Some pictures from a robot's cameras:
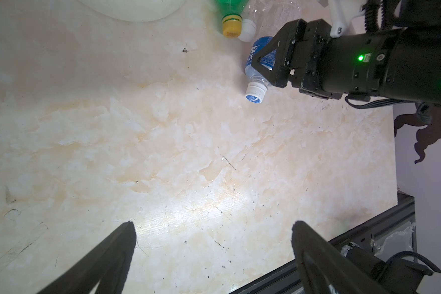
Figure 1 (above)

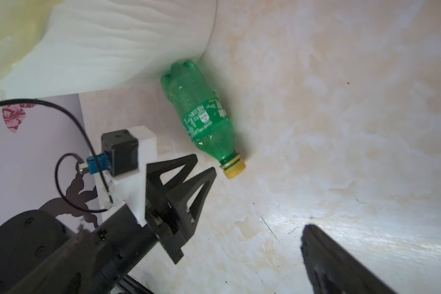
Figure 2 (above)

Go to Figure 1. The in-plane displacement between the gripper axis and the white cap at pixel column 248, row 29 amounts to 64 mm right and 112 mm up.
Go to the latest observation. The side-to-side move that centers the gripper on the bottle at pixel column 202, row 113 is 9 mm right.
